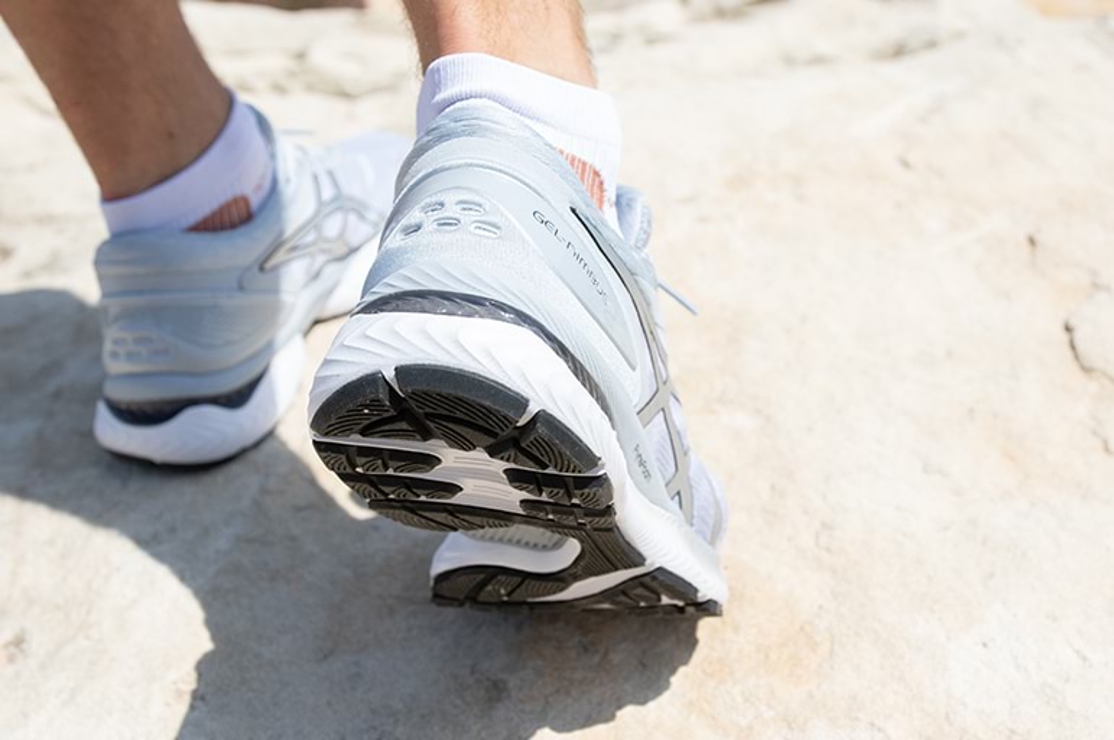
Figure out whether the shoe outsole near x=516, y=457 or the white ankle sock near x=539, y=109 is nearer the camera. The shoe outsole.
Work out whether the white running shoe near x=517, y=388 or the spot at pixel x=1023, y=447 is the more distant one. The spot at pixel x=1023, y=447.
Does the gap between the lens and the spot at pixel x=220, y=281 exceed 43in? No.
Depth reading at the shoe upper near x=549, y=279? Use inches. 21.8in.
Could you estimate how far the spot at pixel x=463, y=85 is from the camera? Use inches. 23.8in.
